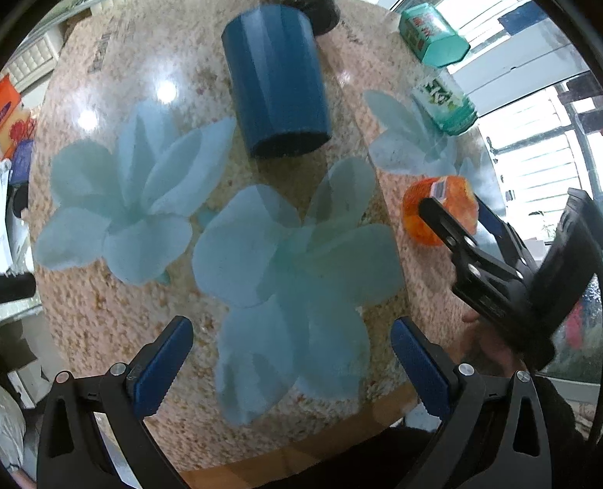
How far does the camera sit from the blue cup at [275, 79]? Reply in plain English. The blue cup at [275, 79] sits 12.1 cm from the camera.
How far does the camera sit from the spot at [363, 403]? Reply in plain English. The spot at [363, 403] sits 19.1 cm from the camera.
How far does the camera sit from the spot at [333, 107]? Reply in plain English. The spot at [333, 107] sits 20.2 cm from the camera.
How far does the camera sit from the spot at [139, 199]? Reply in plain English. The spot at [139, 199] sits 14.2 cm from the camera.
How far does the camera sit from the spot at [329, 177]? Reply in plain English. The spot at [329, 177] sits 19.3 cm from the camera.
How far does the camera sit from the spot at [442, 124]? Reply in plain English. The spot at [442, 124] sits 23.7 cm from the camera.
